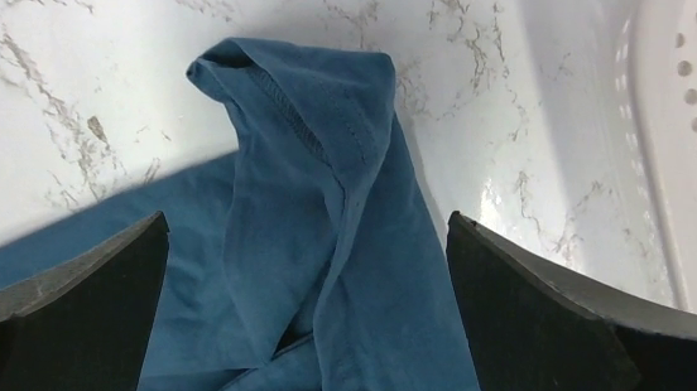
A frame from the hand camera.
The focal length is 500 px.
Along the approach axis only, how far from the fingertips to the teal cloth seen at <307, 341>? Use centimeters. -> 0.7
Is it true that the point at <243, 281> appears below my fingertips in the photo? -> yes
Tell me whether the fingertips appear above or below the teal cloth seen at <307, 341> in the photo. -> above
